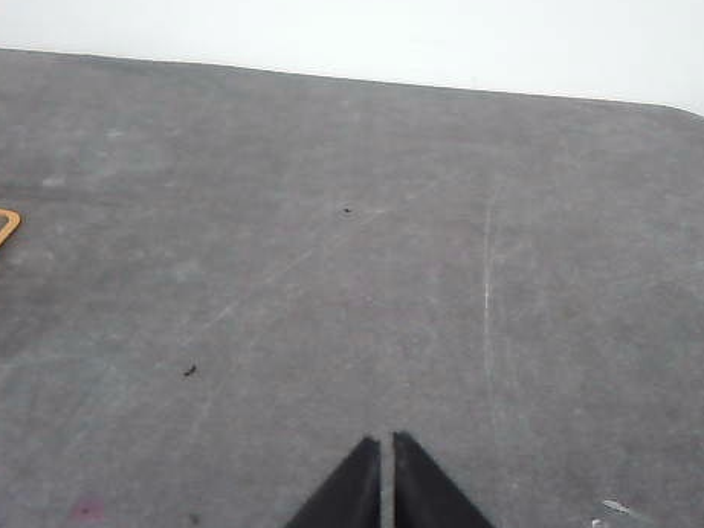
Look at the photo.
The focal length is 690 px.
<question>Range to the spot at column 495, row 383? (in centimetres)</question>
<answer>The spot at column 495, row 383 sits about 31.5 centimetres away.</answer>
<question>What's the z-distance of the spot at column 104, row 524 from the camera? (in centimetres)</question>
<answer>The spot at column 104, row 524 sits about 23.7 centimetres away.</answer>
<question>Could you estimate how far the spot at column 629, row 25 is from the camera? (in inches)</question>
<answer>Somewhere near 26.0 inches.</answer>
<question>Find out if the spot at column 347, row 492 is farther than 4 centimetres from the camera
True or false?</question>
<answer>true</answer>
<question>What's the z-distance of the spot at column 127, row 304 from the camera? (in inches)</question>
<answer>13.6 inches.</answer>
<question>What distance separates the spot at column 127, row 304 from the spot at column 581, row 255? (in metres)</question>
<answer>Best guess: 0.267 metres.</answer>
